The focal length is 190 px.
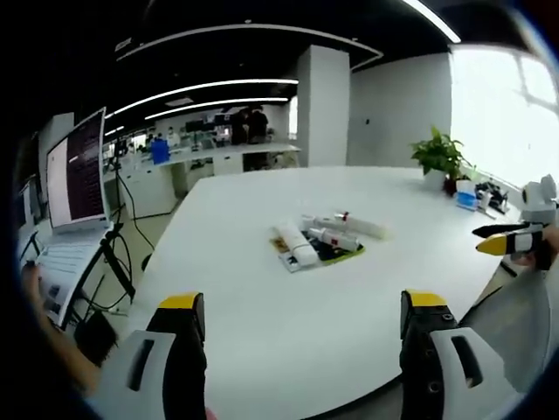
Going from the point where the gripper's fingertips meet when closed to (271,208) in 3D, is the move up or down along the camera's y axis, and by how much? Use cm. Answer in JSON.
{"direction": "up", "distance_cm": 7.3}

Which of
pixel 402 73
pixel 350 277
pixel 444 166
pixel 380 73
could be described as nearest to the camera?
pixel 350 277

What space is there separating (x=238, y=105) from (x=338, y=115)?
391.3cm

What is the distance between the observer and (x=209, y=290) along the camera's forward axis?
291 millimetres

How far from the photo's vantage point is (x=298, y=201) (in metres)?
0.675

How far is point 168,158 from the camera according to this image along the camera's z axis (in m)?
2.172

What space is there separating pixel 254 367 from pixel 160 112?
6384 mm

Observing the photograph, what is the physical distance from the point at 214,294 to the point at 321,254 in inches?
9.24

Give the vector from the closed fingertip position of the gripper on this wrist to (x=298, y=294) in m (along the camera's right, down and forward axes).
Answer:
(0.004, 0.085, 0.174)

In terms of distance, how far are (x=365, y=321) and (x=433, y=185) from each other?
97.6 centimetres

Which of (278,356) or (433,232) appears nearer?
(278,356)

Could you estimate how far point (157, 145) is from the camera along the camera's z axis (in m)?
1.935

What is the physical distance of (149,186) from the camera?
74.51 inches

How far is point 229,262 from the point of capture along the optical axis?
369mm

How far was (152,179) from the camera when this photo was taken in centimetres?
187.8

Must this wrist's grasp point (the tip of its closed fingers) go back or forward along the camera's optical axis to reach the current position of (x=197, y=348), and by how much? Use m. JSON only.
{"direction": "back", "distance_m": 0.061}

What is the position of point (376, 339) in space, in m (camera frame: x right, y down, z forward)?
(0.115, 0.181, 0.209)

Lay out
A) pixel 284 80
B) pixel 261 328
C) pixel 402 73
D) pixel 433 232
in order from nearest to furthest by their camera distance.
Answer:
pixel 261 328 → pixel 433 232 → pixel 402 73 → pixel 284 80

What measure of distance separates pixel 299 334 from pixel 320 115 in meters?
2.883

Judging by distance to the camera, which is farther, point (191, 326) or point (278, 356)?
point (278, 356)

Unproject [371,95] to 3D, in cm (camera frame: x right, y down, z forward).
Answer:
(134.4, -216.0, 264.5)

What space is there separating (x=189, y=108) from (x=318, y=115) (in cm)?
435.0

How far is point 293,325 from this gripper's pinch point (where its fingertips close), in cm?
16.3

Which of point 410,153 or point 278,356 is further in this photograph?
point 410,153

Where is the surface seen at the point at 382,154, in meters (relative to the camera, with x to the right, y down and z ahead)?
(1.447, -1.038, 2.808)

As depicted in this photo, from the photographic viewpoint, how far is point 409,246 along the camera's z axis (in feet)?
1.357

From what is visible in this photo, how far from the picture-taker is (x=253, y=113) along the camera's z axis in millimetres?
3413
